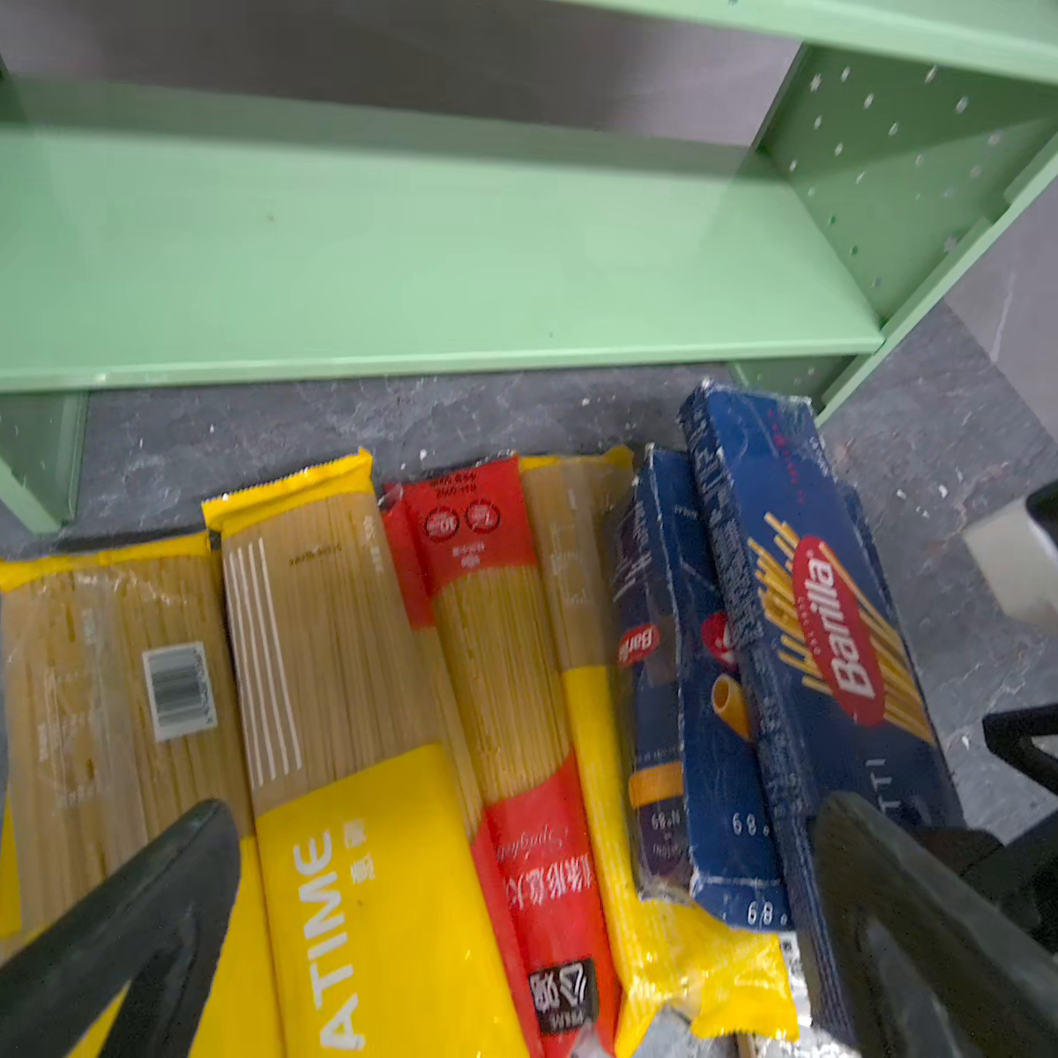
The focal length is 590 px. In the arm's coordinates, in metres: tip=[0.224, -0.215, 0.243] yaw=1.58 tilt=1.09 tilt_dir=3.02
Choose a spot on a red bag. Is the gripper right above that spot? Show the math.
Red bag: at (500, 641)
Going straight down, the gripper lands at: (424, 902)
Gap right in the image ≈ 0.032 m
Gap up in the image ≈ 0.114 m
Image right, in the arm's axes = (cos(yaw), sin(yaw)) = (cos(1.58), sin(1.58)) = (-0.009, 1.000)
Image up, in the arm's axes = (-sin(yaw), cos(yaw)) = (-1.000, -0.009)
Move = gap right · image right + gap up · image up = 0.032 · (-0.009, 1.000) + 0.114 · (-1.000, -0.009) = (-0.114, 0.031) m
Target = tip + move = (0.224, -0.215) + (-0.114, 0.031) = (0.110, -0.184) m
Length of the move = √((-0.114)² + 0.031²) = 0.118 m
Lined up (within 0.02 m)? 0.118 ≥ 0.02, so no
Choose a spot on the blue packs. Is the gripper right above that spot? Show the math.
Blue packs: at (669, 696)
Going straight down, the gripper lands at: (424, 902)
Gap right in the image ≈ 0.104 m
Gap up in the image ≈ 0.077 m
Image right, in the arm's axes = (cos(yaw), sin(yaw)) = (cos(1.58), sin(1.58)) = (-0.009, 1.000)
Image up, in the arm's axes = (-sin(yaw), cos(yaw)) = (-1.000, -0.009)
Move = gap right · image right + gap up · image up = 0.104 · (-0.009, 1.000) + 0.077 · (-1.000, -0.009) = (-0.078, 0.103) m
Target = tip + move = (0.224, -0.215) + (-0.078, 0.103) = (0.146, -0.112) m
Length of the move = √((-0.078)² + 0.103²) = 0.129 m
Lined up (within 0.02 m)? 0.129 ≥ 0.02, so no
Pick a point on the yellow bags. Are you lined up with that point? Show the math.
Yellow bags: at (343, 733)
Going straight down, the gripper lands at: (424, 902)
Gap right in the image ≈ -0.040 m
Gap up in the image ≈ 0.059 m
Image right, in the arm's axes = (cos(yaw), sin(yaw)) = (cos(1.58), sin(1.58)) = (-0.009, 1.000)
Image up, in the arm's axes = (-sin(yaw), cos(yaw)) = (-1.000, -0.009)
Move = gap right · image right + gap up · image up = -0.040 · (-0.009, 1.000) + 0.059 · (-1.000, -0.009) = (-0.059, -0.041) m
Target = tip + move = (0.224, -0.215) + (-0.059, -0.041) = (0.165, -0.256) m
Length of the move = √((-0.059)² + (-0.041)²) = 0.072 m
Lined up (within 0.02 m)? 0.072 ≥ 0.02, so no
